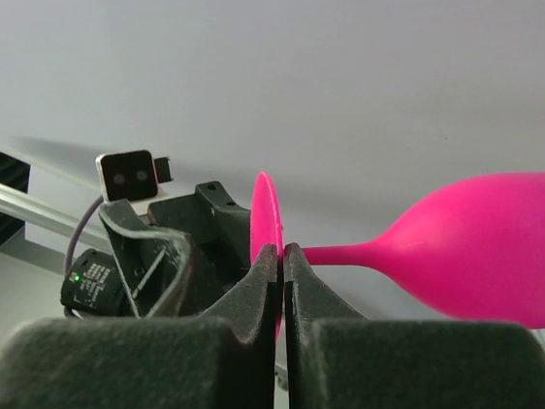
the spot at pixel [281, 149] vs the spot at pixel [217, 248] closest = the spot at pixel [217, 248]
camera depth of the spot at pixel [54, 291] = 2.75 m
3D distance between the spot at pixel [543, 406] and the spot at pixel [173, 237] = 0.19 m
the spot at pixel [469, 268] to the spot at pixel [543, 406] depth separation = 0.12 m
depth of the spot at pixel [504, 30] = 0.42 m
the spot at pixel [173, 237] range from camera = 0.21 m
